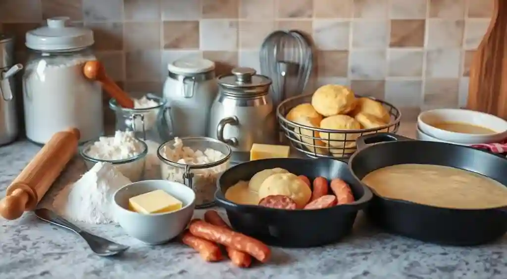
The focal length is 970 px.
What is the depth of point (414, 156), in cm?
153.2
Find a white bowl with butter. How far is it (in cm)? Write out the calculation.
Location: (153, 203)
Opposite edges: (115, 212), (194, 207)
Span in pixels = sqrt((194 - 115)^2 + (212 - 207)^2) = 79 px
Real span: about 10.9 cm
Distance = focal length * real span / span in pixels = 970 * 10.9 / 79 = 133.8 cm
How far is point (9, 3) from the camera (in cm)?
173.5
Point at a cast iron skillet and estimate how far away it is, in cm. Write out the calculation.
Location: (292, 219)
Opposite edges: (216, 202), (362, 207)
Span in pixels = sqrt((362 - 216)^2 + (207 - 202)^2) = 146 px
Real span: about 20.0 cm
Distance = focal length * real span / span in pixels = 970 * 20.0 / 146 = 132.9 cm
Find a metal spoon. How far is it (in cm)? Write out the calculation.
Location: (87, 237)
Opposite edges: (36, 209), (119, 253)
Span in pixels = sqrt((119 - 36)^2 + (253 - 209)^2) = 94 px
Real span: about 13.0 cm
Distance = focal length * real span / span in pixels = 970 * 13.0 / 94 = 134.1 cm
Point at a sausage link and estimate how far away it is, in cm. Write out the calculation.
Location: (231, 239)
Opposite edges: (190, 223), (271, 254)
Span in pixels = sqrt((271 - 190)^2 + (254 - 223)^2) = 87 px
Real span: about 11.5 cm
Distance = focal length * real span / span in pixels = 970 * 11.5 / 87 = 128.2 cm
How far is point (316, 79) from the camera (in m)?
1.80
